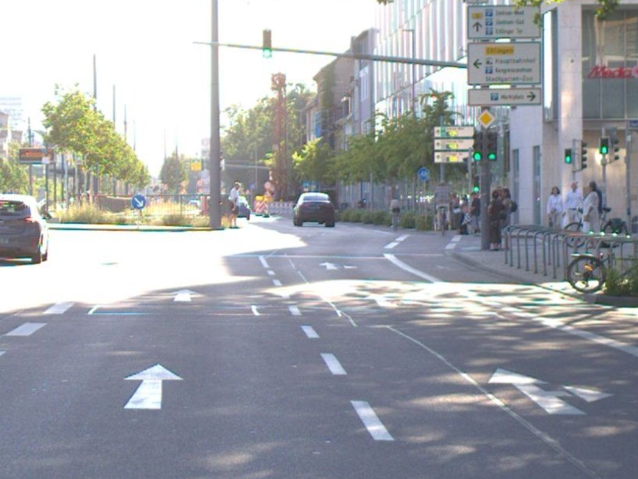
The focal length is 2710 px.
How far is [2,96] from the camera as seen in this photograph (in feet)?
244

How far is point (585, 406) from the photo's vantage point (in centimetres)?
1937

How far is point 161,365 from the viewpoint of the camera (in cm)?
2314

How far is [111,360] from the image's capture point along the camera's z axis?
23540 millimetres

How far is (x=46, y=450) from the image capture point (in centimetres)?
1542

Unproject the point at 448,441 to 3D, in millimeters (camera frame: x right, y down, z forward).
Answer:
(788, 1219, 16520)

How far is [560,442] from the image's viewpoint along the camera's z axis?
16.6 metres

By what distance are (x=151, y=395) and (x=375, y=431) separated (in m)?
3.01

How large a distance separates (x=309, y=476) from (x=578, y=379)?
8078mm

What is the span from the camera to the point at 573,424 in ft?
58.9

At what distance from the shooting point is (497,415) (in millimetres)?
18581

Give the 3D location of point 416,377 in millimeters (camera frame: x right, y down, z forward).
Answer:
(788, 1106, 21866)

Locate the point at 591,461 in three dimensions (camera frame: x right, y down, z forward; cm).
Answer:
(158, 128, 1575)

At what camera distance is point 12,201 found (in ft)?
188
